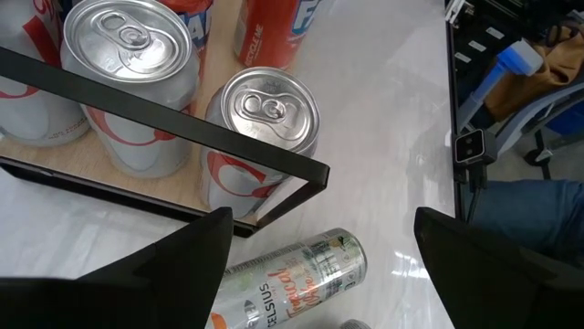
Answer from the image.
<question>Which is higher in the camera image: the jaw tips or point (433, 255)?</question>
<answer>The jaw tips</answer>
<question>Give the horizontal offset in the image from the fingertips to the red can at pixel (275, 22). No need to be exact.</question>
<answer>Left 0.03 m</answer>
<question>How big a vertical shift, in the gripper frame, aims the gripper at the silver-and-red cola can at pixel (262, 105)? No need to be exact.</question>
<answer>Up 0.03 m</answer>
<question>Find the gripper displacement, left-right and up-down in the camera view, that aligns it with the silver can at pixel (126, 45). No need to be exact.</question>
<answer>Left 0.09 m and up 0.06 m</answer>
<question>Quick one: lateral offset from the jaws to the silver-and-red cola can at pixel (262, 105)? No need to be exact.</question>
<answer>Left 0.03 m</answer>
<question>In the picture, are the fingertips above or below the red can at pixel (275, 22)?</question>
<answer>Below</answer>
